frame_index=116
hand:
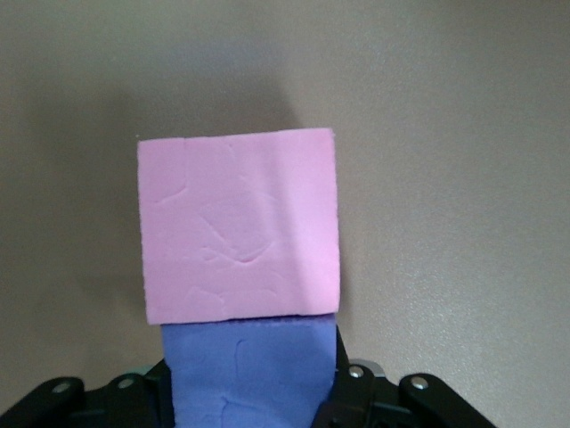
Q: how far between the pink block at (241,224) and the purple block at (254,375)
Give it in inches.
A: 1.9 inches
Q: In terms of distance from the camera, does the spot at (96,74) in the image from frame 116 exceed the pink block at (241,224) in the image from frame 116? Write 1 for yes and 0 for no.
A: 1
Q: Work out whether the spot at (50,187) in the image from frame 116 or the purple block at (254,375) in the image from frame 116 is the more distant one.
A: The spot at (50,187) in the image from frame 116
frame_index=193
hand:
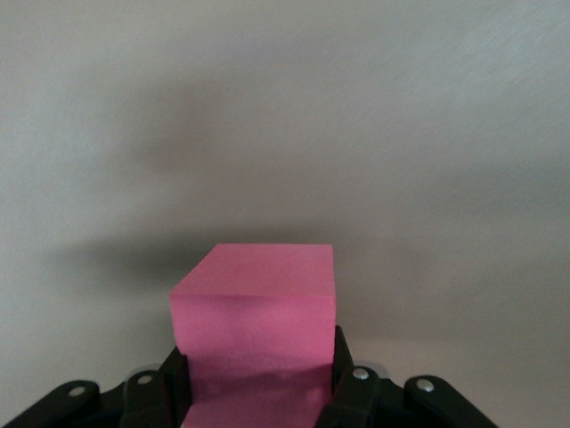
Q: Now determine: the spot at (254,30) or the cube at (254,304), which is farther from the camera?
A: The spot at (254,30)
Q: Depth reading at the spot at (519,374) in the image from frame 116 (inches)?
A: 6.3 inches
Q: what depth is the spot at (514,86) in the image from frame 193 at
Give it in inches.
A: 7.5 inches
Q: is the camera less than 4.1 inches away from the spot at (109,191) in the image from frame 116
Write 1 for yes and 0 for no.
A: 0
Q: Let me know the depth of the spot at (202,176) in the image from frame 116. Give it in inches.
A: 4.2 inches
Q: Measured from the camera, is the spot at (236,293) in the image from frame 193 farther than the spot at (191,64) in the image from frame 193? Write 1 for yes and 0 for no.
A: 0
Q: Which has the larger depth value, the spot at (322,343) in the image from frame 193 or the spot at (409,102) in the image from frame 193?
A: The spot at (409,102) in the image from frame 193
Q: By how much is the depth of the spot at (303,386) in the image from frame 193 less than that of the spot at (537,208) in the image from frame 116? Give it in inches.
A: 1.4 inches
